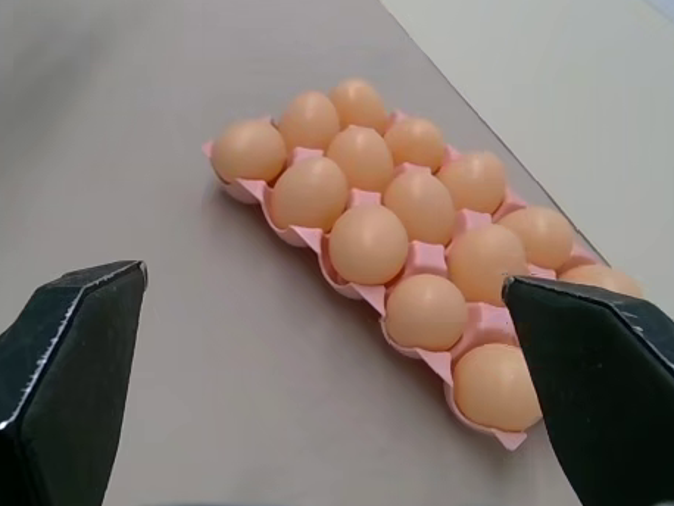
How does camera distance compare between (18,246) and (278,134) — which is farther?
(278,134)

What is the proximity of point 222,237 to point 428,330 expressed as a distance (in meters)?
0.125

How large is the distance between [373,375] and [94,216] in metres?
0.170

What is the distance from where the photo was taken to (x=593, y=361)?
8.0cm

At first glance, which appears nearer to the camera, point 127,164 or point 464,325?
point 464,325

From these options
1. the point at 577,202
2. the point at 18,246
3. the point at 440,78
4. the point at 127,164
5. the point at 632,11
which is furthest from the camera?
the point at 632,11

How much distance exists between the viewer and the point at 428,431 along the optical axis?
0.270 metres

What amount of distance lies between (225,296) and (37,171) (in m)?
0.137

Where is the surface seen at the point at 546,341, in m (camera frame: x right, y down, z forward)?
(0.032, 0.014, 0.093)

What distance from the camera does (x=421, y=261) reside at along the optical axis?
0.974 ft

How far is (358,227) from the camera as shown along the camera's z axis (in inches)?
11.20

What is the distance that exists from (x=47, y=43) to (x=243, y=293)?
265mm

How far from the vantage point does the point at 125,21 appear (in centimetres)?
44.9

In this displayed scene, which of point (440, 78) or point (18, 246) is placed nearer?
point (18, 246)

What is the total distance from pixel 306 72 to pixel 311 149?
137mm

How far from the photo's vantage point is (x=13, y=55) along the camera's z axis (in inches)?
15.38

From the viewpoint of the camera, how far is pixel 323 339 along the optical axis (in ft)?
0.955

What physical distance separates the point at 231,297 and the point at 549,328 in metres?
0.219

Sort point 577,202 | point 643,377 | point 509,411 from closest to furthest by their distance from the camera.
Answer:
1. point 643,377
2. point 509,411
3. point 577,202

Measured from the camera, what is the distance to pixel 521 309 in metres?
0.102

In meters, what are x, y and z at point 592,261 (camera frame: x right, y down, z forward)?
(0.140, 0.004, 0.332)

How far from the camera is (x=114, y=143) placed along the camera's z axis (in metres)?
0.349

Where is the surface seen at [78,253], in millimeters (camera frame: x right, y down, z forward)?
(-132, 0, 288)
